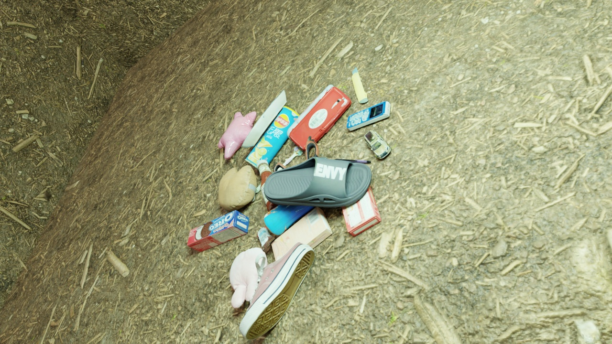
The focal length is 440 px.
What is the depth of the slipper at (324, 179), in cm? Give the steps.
Edges: (266, 179), (370, 185)
Physical size across the line of sight ~ 23.9 cm
Size in the image = sqrt((370 - 266)**2 + (185 - 179)**2) = 104 px
Distance = focal length * physical size / size in the image = 440 * 23.9 / 104 = 101.1 cm
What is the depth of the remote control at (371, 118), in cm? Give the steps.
Edges: (346, 124), (390, 107)
Physical size across the line of sight ~ 12.4 cm
Size in the image = sqrt((390 - 346)**2 + (124 - 107)**2) = 47 px
Distance = focal length * physical size / size in the image = 440 * 12.4 / 47 = 116.1 cm
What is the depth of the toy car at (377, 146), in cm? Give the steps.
Edges: (367, 132), (386, 156)
Physical size across the line of sight ~ 7.5 cm
Size in the image = sqrt((386 - 367)**2 + (156 - 132)**2) = 31 px
Distance = focal length * physical size / size in the image = 440 * 7.5 / 31 = 106.5 cm
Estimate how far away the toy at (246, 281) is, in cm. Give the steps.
Edges: (258, 247), (232, 307)
Physical size across the line of sight ~ 16.2 cm
Size in the image = sqrt((258 - 232)**2 + (307 - 247)**2) = 65 px
Distance = focal length * physical size / size in the image = 440 * 16.2 / 65 = 109.7 cm
